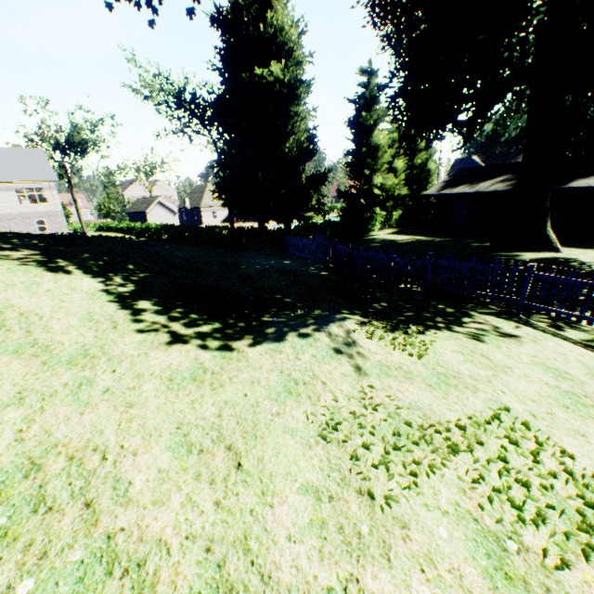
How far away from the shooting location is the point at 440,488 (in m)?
2.90

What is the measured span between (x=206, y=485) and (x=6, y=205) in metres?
47.5

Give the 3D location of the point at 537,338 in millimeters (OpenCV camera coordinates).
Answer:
(5220, 895, 6438)

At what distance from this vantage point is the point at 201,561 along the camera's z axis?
2250 millimetres

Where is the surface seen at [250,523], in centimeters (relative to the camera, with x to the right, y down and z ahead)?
(-40, 193, 253)

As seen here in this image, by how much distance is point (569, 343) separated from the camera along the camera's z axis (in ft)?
21.1

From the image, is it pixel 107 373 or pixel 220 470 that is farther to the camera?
pixel 107 373

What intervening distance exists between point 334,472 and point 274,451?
2.17 ft

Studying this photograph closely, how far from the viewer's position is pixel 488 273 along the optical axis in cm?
813

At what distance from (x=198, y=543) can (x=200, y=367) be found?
2479mm

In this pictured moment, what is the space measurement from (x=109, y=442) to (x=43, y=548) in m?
1.00

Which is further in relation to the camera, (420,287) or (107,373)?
(420,287)

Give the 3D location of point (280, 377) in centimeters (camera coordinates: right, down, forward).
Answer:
(-24, 118, 437)

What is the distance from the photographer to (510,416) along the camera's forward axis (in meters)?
3.95

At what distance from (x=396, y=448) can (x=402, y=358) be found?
212cm

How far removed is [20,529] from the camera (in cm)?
232

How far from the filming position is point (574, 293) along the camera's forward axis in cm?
698

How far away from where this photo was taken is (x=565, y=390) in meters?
4.71

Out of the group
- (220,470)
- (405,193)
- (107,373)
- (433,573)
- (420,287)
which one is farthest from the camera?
(405,193)

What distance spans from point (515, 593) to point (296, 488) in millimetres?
1801

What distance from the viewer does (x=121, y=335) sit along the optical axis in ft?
17.5

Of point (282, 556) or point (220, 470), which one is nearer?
point (282, 556)

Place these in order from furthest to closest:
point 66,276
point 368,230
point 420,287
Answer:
point 368,230, point 420,287, point 66,276
